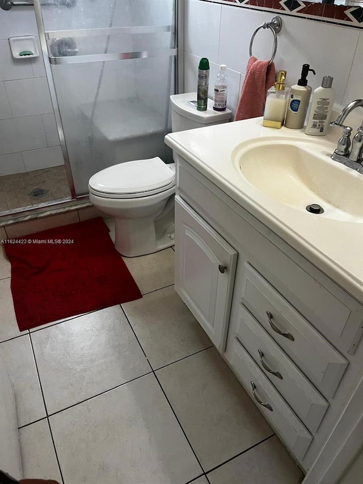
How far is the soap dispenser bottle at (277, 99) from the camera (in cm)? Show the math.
Opposite edges: (282, 70), (272, 128)
Physical size ≈ 19.7 cm
Size in the image = sqrt((282 - 272)^2 + (128 - 70)^2) = 59 px
Focal length ≈ 370 px
Depth = focal length * physical size / size in the image = 370 * 19.7 / 59 = 123.5 cm
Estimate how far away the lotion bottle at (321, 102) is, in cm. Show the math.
Opposite edges: (328, 75), (314, 136)
Physical size ≈ 19.2 cm
Size in the image = sqrt((328 - 314)^2 + (136 - 75)^2) = 63 px
Depth = focal length * physical size / size in the image = 370 * 19.2 / 63 = 112.8 cm
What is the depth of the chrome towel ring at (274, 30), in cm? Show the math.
Opposite edges: (279, 16), (269, 63)
Physical size ≈ 17.3 cm
Size in the image = sqrt((279 - 269)^2 + (63 - 16)^2) = 48 px
Depth = focal length * physical size / size in the image = 370 * 17.3 / 48 = 133.4 cm
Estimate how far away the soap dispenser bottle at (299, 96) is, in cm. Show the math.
Opposite edges: (306, 64), (292, 129)
Physical size ≈ 21.7 cm
Size in the image = sqrt((306 - 292)^2 + (129 - 64)^2) = 66 px
Depth = focal length * physical size / size in the image = 370 * 21.7 / 66 = 121.7 cm
